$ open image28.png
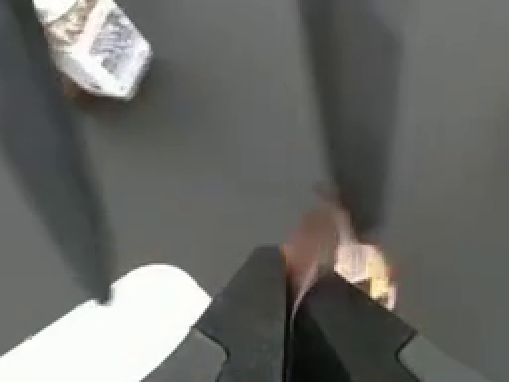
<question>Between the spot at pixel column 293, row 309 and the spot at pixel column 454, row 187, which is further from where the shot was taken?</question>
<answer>The spot at pixel column 454, row 187.</answer>
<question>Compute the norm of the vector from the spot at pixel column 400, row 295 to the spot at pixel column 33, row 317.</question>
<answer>~8.9 in.</answer>
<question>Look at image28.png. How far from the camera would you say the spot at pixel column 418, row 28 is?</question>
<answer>~15.4 in.</answer>
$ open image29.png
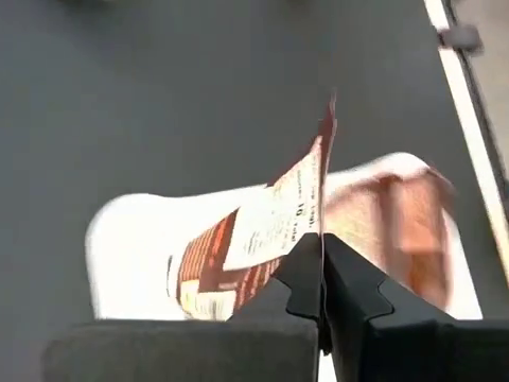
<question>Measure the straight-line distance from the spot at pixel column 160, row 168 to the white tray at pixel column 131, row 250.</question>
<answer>~2.4 in.</answer>
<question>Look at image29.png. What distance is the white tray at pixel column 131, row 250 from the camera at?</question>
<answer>~9.3 in.</answer>
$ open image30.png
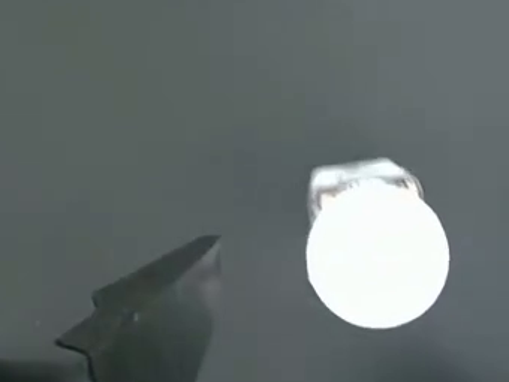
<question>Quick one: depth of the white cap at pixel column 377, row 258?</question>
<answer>~5.8 in.</answer>
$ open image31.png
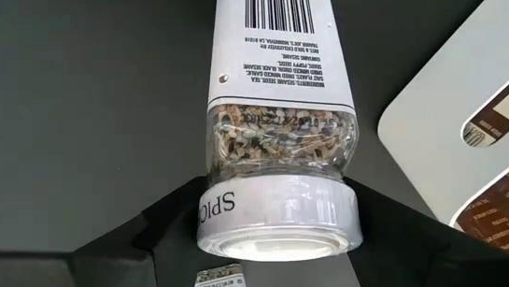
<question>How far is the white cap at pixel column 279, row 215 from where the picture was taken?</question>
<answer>~2.9 in.</answer>
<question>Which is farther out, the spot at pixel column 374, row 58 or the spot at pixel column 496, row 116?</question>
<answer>The spot at pixel column 374, row 58.</answer>
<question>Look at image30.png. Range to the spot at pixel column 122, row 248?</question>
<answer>~10.9 in.</answer>
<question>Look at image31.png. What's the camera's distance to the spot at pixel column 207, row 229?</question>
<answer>~3.0 in.</answer>
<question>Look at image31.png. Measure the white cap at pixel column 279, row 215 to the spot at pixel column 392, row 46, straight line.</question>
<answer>~5.9 in.</answer>
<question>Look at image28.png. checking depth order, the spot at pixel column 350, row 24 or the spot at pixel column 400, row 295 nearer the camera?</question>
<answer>The spot at pixel column 350, row 24.</answer>
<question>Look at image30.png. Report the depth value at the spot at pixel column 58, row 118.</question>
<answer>~10.7 in.</answer>
